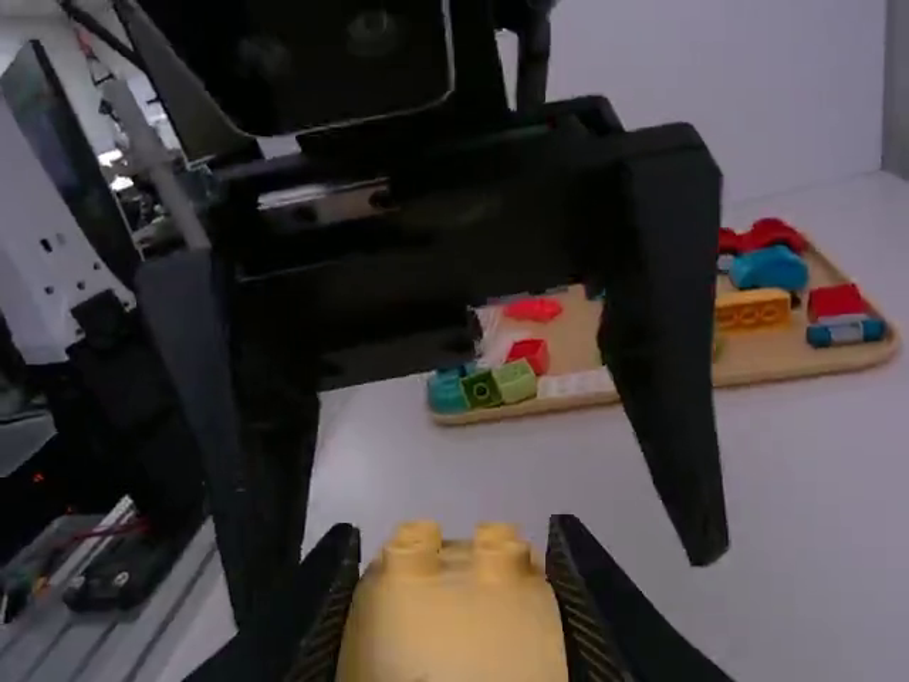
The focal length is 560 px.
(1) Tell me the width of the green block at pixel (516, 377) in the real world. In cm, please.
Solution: approx. 3.3 centimetres
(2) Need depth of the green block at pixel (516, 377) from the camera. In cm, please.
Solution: approx. 48.5 centimetres
